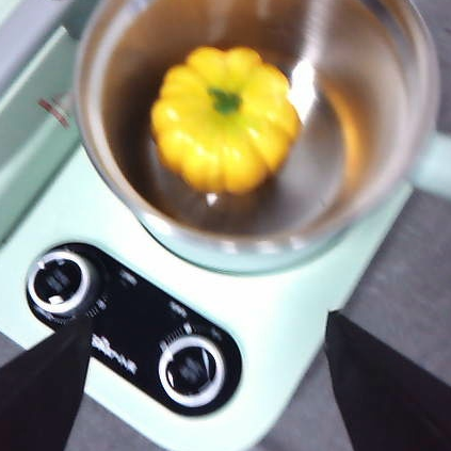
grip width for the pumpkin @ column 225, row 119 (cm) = 7.7
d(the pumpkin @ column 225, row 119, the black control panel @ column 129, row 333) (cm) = 12.7
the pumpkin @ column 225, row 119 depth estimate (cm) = 24.1
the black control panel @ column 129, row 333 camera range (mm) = 265
